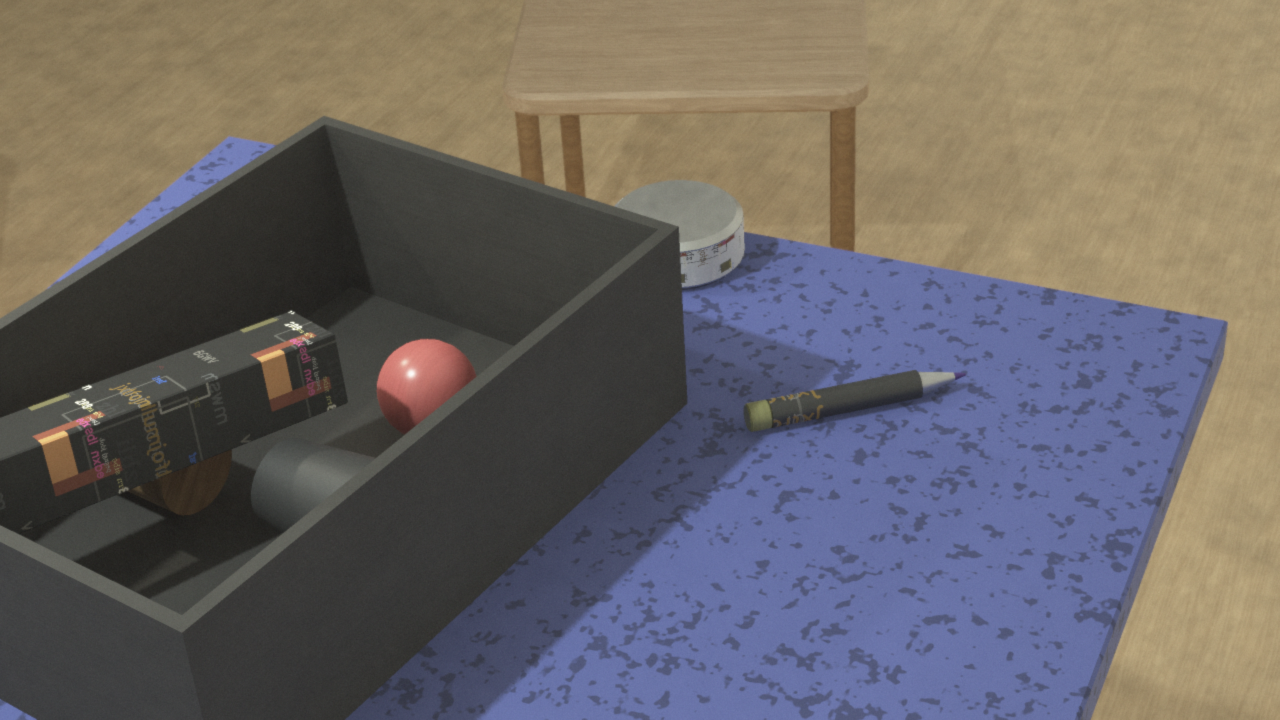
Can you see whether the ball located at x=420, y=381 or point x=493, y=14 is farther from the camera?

point x=493, y=14

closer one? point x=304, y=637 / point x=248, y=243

point x=304, y=637

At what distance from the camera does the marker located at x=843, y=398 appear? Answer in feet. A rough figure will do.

4 feet

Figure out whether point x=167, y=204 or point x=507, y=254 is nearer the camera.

point x=507, y=254

